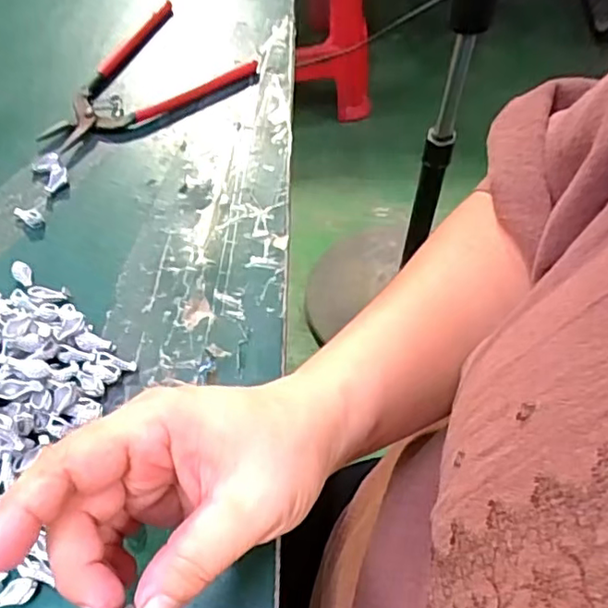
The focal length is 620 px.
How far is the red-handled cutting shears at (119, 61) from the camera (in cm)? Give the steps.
Edges: (36, 141), (172, 5)
Actual size across the line of sight ≈ 13.5 cm
Size in the image = sqrt((172 - 36)^2 + (141 - 5)^2) = 192 px
Depth = focal length * actual size / size in the image = 620 * 13.5 / 192 = 43.6 cm
